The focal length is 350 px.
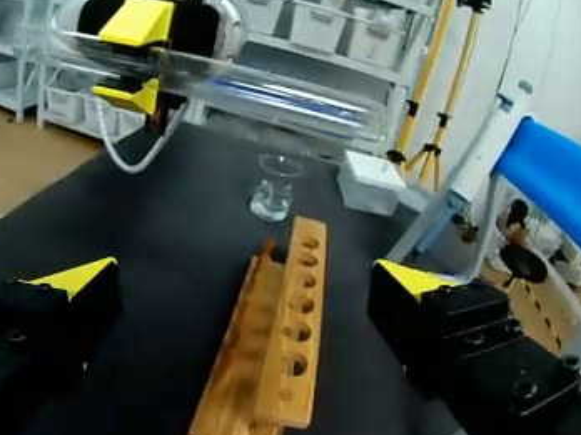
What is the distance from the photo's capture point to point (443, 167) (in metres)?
2.513

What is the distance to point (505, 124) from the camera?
31.5 centimetres

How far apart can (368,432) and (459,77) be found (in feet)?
6.720

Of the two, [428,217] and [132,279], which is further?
[428,217]

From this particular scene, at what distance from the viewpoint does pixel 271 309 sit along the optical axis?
35.4cm

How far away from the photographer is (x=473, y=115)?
90.70 inches

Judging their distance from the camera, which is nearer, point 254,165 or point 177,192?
point 177,192

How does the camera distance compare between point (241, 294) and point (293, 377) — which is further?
point (241, 294)

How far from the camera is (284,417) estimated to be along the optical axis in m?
0.182

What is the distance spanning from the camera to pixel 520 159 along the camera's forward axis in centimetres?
30.4

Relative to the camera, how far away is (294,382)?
0.206 metres

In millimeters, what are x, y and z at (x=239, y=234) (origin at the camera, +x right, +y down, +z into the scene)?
(-69, 23, 480)

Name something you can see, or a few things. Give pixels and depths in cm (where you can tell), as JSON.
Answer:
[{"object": "test tube", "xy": [282, 99]}, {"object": "wooden rack", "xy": [276, 334], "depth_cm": 23.9}]

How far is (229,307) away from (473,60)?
8.282 ft

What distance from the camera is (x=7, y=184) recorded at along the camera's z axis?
1.434 metres

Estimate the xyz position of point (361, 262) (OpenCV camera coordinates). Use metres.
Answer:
(0.102, 0.067, 0.498)

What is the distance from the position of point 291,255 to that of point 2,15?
352.9 centimetres

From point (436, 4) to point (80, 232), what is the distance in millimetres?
1945
